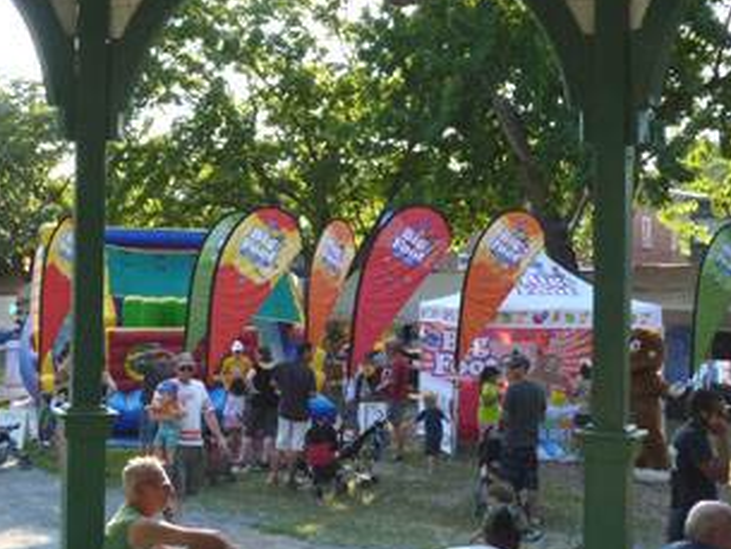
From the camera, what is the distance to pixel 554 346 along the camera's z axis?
1682 centimetres

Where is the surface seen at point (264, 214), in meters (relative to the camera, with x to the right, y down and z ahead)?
(-1.06, -0.63, 12.74)

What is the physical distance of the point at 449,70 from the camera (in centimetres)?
1915

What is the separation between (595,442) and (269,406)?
9.56 meters

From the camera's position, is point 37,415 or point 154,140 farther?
point 154,140

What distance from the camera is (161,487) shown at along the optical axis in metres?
5.49

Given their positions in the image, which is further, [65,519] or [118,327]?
[118,327]

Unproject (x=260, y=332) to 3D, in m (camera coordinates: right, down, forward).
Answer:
(-1.74, 0.95, 19.93)

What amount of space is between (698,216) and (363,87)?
2931 cm

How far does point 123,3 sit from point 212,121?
19677 millimetres

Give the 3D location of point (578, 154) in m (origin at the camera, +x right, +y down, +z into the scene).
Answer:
(3.26, -1.84, 18.82)

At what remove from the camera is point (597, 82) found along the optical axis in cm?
561

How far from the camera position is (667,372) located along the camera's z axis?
2526 centimetres

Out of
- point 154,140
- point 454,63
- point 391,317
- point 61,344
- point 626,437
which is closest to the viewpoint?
point 626,437

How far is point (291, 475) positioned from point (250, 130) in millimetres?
13293

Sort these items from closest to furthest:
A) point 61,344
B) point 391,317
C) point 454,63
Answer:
point 391,317, point 61,344, point 454,63

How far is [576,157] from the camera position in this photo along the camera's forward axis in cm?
1889

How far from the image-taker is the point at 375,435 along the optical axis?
15583 mm

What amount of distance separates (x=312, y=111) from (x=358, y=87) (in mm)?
1317

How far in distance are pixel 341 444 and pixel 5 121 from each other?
29.0 meters

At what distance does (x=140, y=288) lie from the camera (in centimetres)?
1780

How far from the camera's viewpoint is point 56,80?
5.79 metres

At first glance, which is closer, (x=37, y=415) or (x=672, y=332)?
(x=37, y=415)
